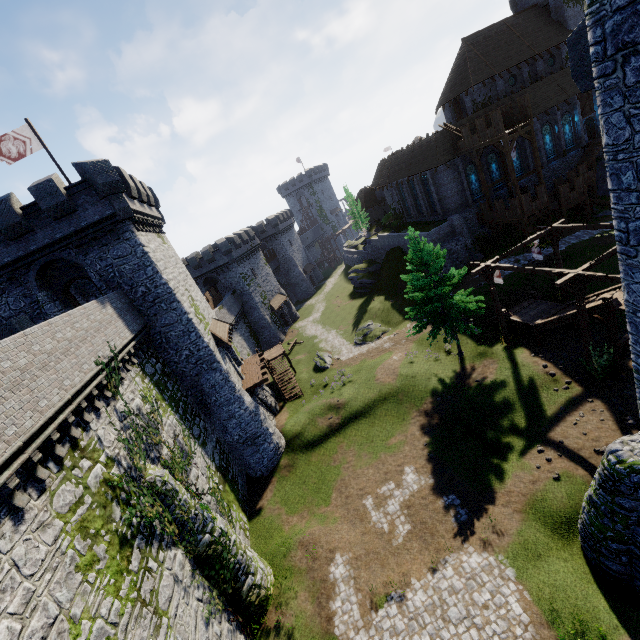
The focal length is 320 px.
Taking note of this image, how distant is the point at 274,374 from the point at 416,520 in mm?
20744

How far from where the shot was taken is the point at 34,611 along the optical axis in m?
7.21

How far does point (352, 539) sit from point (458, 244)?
3168 cm

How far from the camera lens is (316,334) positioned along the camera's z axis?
4612 cm

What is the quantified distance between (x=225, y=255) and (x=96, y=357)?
106 ft

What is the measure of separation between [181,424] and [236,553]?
709 centimetres

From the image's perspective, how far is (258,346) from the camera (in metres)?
47.3

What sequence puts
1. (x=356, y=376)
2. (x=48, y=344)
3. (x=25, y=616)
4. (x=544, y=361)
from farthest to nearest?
(x=356, y=376), (x=544, y=361), (x=48, y=344), (x=25, y=616)

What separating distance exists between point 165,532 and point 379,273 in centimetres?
4453

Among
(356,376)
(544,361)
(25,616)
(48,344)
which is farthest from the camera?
(356,376)

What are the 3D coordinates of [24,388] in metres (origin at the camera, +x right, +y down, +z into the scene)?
(-8.69, 2.01, 9.41)

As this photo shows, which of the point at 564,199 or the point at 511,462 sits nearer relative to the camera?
the point at 511,462

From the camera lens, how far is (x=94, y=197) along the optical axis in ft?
59.5

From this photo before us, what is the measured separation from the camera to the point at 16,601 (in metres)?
6.99

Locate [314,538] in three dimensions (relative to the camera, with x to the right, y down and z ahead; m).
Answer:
(-0.30, 12.00, 17.58)

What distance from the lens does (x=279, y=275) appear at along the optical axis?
64.4 metres

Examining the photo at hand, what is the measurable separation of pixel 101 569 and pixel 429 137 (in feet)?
144

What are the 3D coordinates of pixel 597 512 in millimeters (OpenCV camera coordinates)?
(9288, 6443, 10711)

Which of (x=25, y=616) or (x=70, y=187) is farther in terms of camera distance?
(x=70, y=187)

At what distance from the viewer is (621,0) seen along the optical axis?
5176mm

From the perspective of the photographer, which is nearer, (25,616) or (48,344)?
(25,616)

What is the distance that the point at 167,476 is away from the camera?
1383 cm

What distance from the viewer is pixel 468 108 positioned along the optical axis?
1544 inches
